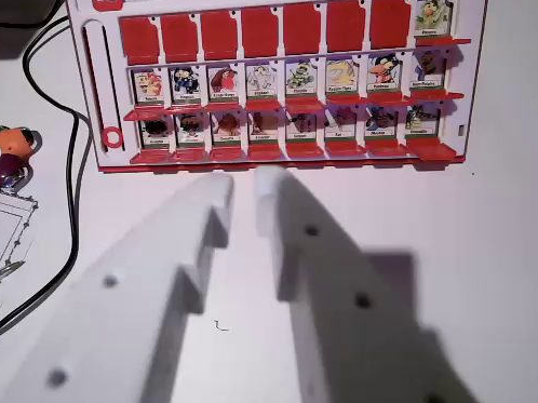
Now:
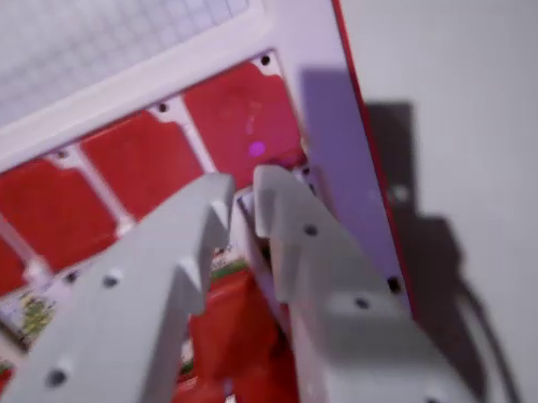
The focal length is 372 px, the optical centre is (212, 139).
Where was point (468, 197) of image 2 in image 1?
[508, 122]
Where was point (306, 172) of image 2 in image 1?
[447, 51]
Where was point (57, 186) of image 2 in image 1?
[354, 13]
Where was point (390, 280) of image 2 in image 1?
[458, 127]
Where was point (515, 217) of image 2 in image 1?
[529, 139]
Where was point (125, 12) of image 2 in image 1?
out of view
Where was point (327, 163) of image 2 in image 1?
[457, 49]
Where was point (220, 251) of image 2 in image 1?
[388, 79]
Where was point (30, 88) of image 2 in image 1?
out of view
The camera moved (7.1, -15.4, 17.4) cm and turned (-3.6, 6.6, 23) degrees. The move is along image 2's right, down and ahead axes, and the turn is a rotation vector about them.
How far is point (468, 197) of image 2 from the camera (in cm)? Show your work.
Match in image 1: (508, 122)
Lens distortion: small
With the camera's turn undone = (508, 122) rotated by (3.6, -6.6, -23) degrees = (416, 2)
Shift in y = 2 - 197 = -195 px
Pixels from centre = 2 - 139 = -137 px
Depth = (focal length * move down - pixels from centre * move ahead) / shift = (372 * (-15.4) - (-137) * 17.4) / (-195) = (-5728.8 - (-2383.8)) / (-195) = -3345 / (-195) = 17.2 cm
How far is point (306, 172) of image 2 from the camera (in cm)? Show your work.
Match in image 1: (447, 51)
Lens distortion: small
With the camera's turn undone = (447, 51) rotated by (3.6, -6.6, -23) degrees = (342, -42)
Shift in y = -42 - 172 = -214 px
Pixels from centre = -42 - 139 = -181 px
Depth = (focal length * move down - pixels from centre * move ahead) / shift = (372 * (-15.4) - (-181) * 17.4) / (-214) = (-5728.8 - (-3149.4)) / (-214) = -2579.4 / (-214) = 12.1 cm
